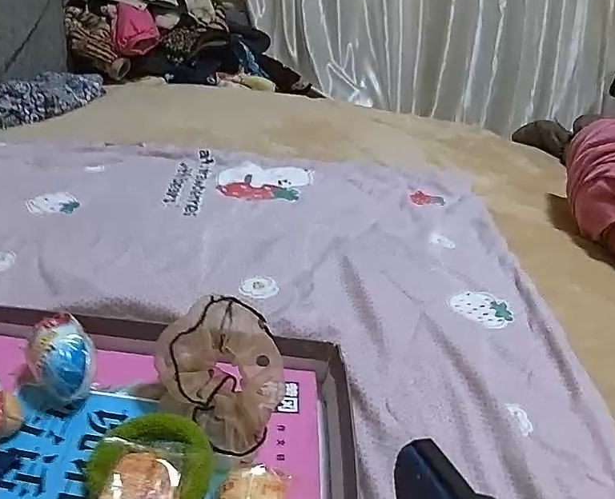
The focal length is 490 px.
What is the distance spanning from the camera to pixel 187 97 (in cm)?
134.0

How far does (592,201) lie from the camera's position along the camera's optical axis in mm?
735

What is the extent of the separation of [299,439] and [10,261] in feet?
1.16

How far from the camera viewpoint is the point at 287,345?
0.38 m

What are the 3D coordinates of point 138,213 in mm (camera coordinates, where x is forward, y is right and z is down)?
(580, -206, -47)

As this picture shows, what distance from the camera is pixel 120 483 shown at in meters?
0.22

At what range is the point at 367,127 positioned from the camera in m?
1.23

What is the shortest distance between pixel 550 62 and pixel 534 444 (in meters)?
2.81

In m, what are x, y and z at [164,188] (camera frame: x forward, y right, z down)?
(0.663, -0.196, -0.088)

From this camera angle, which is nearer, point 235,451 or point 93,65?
point 235,451

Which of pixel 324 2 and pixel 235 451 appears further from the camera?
pixel 324 2

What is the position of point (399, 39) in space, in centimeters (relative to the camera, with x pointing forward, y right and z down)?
(235.1, 51.7, -107.4)

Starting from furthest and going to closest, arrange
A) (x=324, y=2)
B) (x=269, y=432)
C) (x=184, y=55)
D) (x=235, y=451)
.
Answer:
(x=324, y=2), (x=184, y=55), (x=269, y=432), (x=235, y=451)

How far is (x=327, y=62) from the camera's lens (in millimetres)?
2339

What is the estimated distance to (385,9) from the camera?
7.461 ft

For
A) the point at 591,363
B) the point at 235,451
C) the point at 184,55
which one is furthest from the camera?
the point at 184,55

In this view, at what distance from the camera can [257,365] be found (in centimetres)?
31.0

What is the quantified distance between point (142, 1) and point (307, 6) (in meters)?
0.90

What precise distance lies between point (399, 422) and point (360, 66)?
2299 millimetres

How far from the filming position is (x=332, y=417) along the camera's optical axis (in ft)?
1.10

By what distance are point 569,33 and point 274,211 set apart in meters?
2.75

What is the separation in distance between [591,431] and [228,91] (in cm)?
138.0
